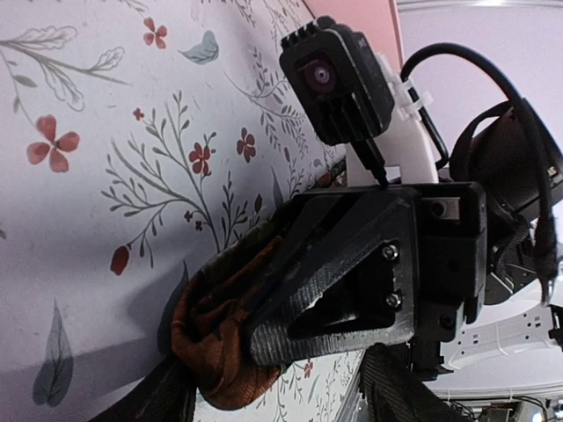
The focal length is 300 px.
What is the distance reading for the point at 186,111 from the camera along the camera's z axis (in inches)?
4.02

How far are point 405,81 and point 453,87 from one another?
0.656 m

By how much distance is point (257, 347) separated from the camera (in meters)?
0.083

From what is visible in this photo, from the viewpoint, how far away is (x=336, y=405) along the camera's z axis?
0.281m

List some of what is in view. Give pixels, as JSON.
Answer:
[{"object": "tie", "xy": [215, 347]}]

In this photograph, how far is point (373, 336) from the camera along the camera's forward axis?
10.6 centimetres

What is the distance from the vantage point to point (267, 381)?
8.8 centimetres

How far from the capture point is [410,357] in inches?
17.67

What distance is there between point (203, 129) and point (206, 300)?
2.52 inches

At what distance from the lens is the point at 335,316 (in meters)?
0.123

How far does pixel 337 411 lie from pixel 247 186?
0.961 ft

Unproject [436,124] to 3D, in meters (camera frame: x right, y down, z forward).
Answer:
(0.376, -0.197, 0.631)

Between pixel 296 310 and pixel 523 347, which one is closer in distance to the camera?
pixel 296 310

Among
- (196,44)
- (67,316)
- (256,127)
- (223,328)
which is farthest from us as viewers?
(256,127)

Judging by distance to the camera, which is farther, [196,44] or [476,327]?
[476,327]

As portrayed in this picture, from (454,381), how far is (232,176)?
0.835m

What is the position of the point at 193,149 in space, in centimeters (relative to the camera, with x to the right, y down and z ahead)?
(-3.1, -2.1, 10.6)

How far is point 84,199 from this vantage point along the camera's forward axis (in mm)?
66
